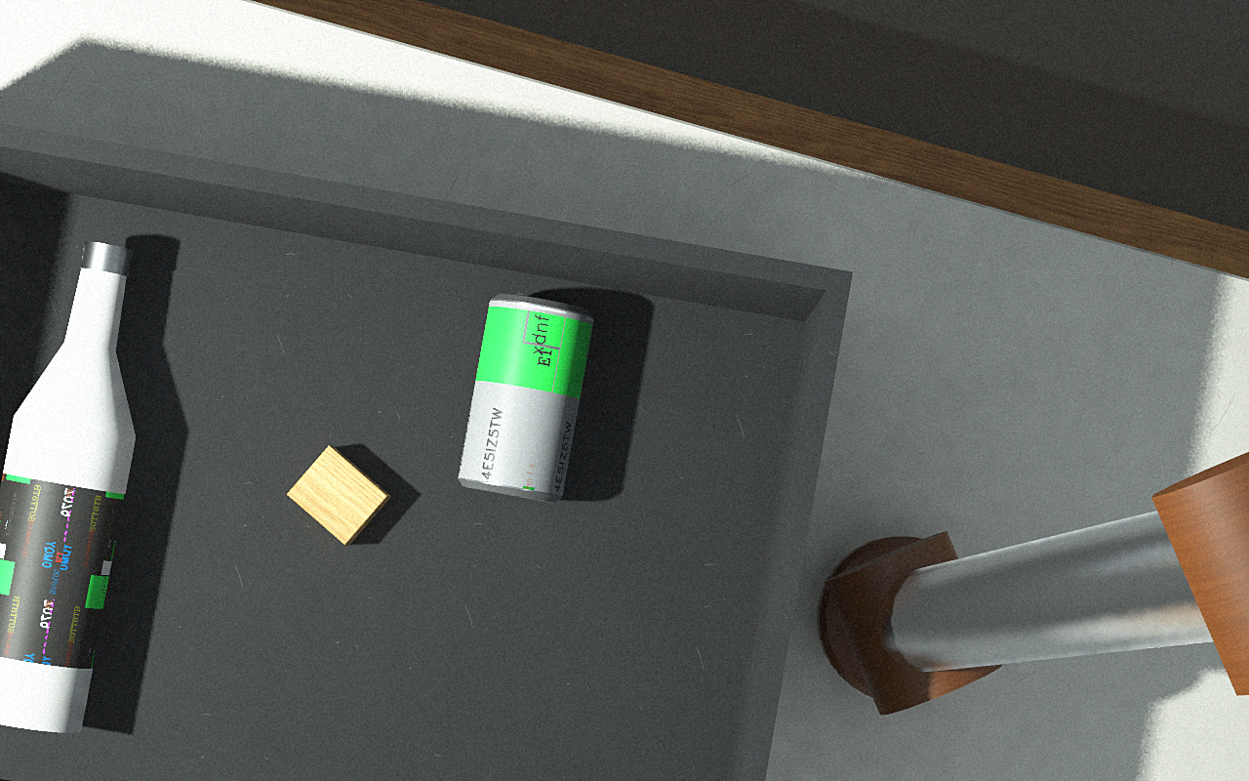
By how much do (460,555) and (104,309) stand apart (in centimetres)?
27.1

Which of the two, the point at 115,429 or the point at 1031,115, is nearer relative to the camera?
the point at 115,429

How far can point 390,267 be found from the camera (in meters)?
1.774

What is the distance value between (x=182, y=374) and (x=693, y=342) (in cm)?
32.7

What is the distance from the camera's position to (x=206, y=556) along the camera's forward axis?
176.5 centimetres

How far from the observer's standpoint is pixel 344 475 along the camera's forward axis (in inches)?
68.47

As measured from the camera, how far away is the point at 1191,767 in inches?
69.07

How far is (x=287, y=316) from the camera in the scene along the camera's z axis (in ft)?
5.817

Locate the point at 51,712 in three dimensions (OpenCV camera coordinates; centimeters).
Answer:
(-35.0, 19.6, 169.3)

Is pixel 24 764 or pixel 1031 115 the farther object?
pixel 1031 115

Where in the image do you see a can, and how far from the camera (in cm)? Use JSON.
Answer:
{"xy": [526, 397], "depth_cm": 170.2}

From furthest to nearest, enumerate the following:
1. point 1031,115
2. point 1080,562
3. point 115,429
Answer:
point 1031,115
point 115,429
point 1080,562

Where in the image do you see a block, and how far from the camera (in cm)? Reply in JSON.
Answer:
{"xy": [339, 495], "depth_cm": 173.9}

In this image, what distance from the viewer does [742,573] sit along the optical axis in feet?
5.778

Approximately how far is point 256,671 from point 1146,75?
786 mm

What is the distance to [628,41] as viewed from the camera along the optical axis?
2485mm

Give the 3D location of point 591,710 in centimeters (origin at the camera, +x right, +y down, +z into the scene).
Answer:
(-2.1, 20.3, 175.7)

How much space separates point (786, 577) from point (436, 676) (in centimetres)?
31.0

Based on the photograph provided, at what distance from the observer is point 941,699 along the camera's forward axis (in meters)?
1.758
